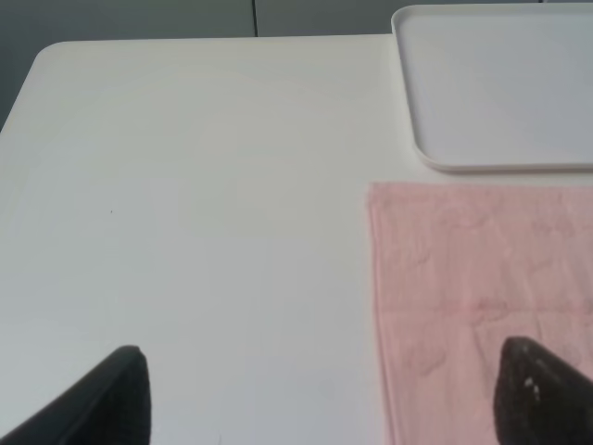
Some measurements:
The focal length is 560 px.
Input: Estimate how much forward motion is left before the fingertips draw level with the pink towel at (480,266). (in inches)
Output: 11.3 in.
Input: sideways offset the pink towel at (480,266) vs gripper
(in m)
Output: Right 0.136 m.
